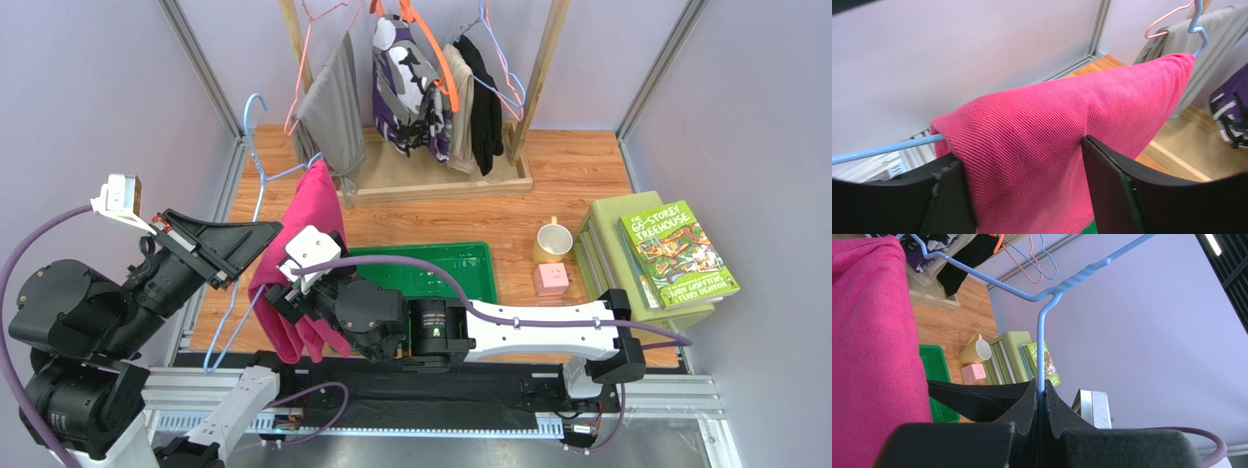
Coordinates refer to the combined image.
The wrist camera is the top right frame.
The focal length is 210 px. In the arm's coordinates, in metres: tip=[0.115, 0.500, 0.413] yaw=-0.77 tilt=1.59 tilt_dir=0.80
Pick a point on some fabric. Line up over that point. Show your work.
Fabric: at (1066, 121)
Spot straight below the gripper: (1036, 140)
Offset right in the picture ~ 0.017 m
Offset up in the picture ~ -0.005 m, ignoring height (the point only appears above the landing spot because of the viewpoint)
Picture right, in the arm's axes = (cos(yaw), sin(yaw)) = (cos(-0.77), sin(-0.77)) = (0.718, -0.696)
Picture up, in the arm's axes = (-sin(yaw), cos(yaw)) = (0.696, 0.718)
Move = offset right * picture right + offset up * picture up = 0.017 * (0.718, -0.696) + (-0.005) * (0.696, 0.718) = (0.009, -0.015) m
Target = tip + move = (0.115, 0.500) + (0.009, -0.015) = (0.124, 0.485) m
Distance to move = sqrt(0.009**2 + (-0.015)**2) = 0.017 m
Already lined up (within 0.02 m)? 0.017 < 0.02, so yes
